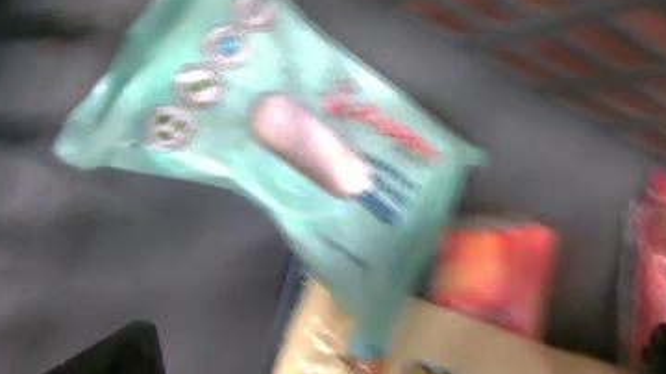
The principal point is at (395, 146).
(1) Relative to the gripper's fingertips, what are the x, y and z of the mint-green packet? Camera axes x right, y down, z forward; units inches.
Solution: -1.6, -1.3, 3.7
